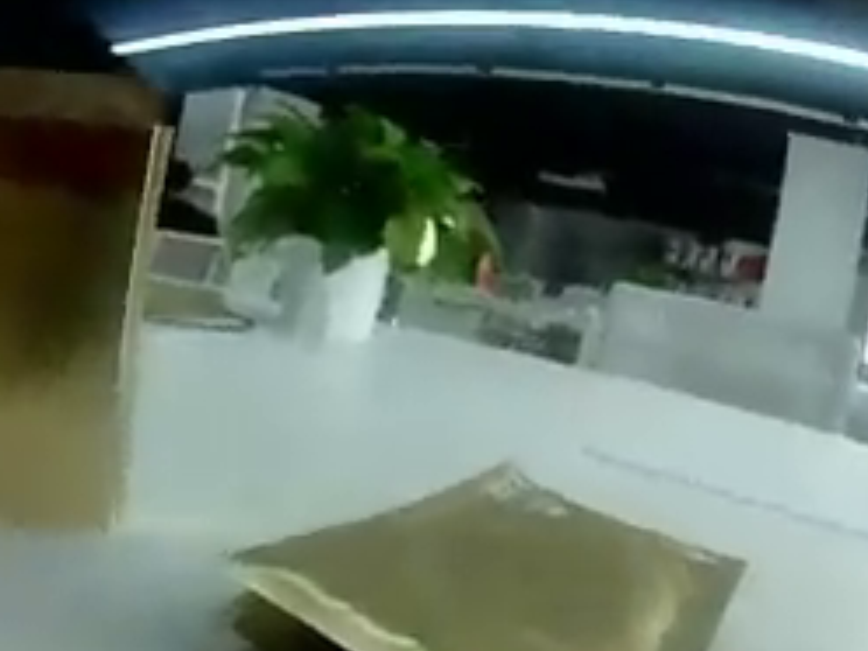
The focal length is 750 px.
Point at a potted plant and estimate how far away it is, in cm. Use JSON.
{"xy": [355, 197], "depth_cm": 87.7}
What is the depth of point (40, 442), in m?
0.238
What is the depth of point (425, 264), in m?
0.953
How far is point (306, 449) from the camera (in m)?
0.427
